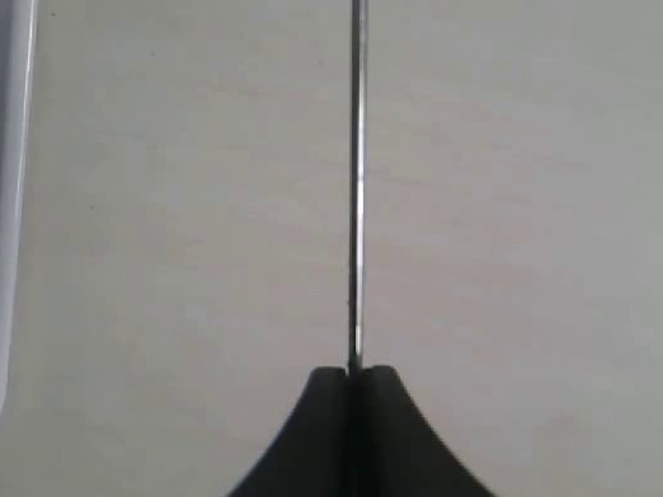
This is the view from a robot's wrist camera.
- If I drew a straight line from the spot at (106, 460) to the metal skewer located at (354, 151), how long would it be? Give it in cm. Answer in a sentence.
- It's about 15.1 centimetres.
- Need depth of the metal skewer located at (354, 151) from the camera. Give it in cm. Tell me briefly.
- Looks like 20.8 centimetres.
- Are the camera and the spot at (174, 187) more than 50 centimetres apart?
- No
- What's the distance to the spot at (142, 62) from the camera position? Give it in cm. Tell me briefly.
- Somewhere near 20.7 centimetres.
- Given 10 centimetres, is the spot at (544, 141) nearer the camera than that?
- No
